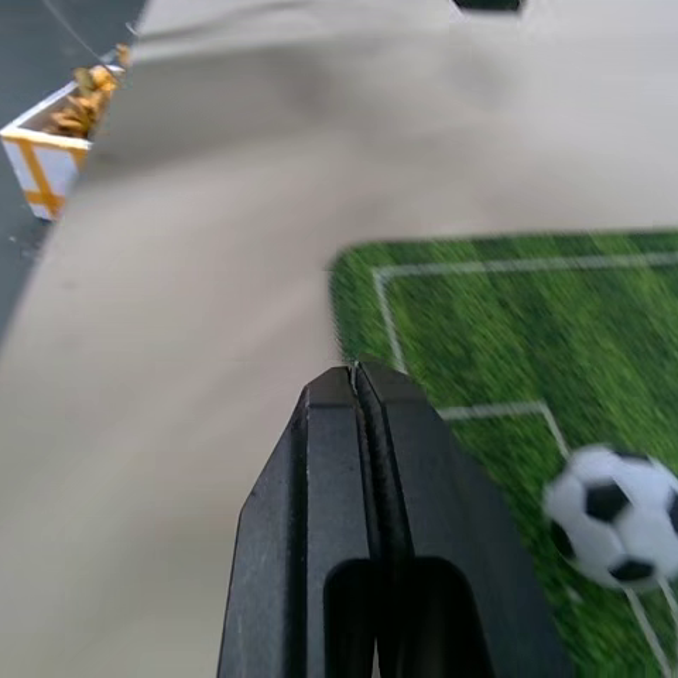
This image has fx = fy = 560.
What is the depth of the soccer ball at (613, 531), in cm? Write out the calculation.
Real size ≈ 2.4 cm
Edge pixels: (581, 572), (664, 466)
Size in pixels = sqrt((664 - 581)^2 + (572 - 466)^2) = 135 px
Distance from the camera = focal length * real size / size in pixels = 560 * 2.4 / 135 = 10.0 cm
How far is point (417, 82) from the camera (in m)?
0.25
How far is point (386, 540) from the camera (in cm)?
6.2
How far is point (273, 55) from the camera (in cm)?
26.8
